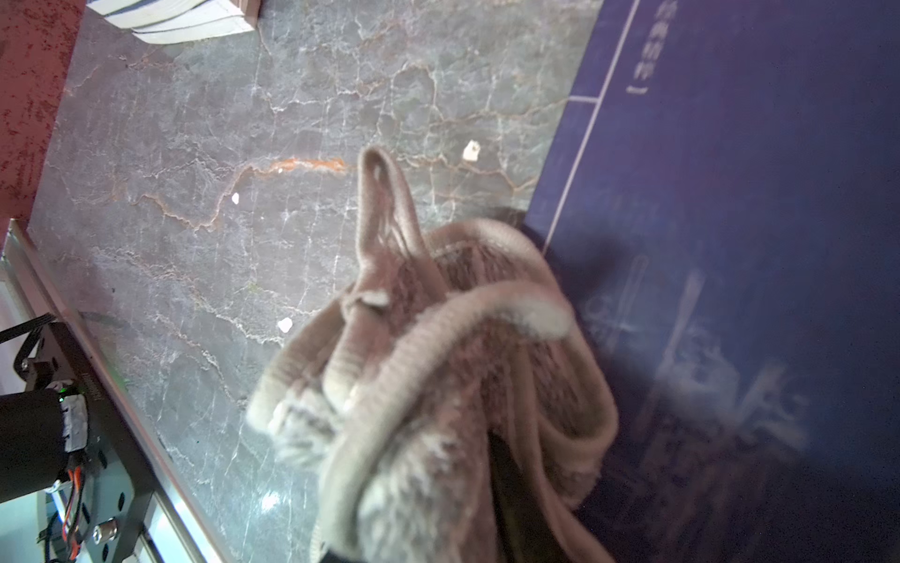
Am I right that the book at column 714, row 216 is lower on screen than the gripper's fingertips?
no
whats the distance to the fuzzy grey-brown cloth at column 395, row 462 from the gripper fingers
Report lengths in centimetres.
5.1 centimeters
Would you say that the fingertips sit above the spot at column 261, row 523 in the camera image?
yes
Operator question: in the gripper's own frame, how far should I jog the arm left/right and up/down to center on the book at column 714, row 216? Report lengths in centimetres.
6.5 centimeters right, 6.6 centimeters up
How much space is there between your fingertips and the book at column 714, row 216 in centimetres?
9.4 centimeters
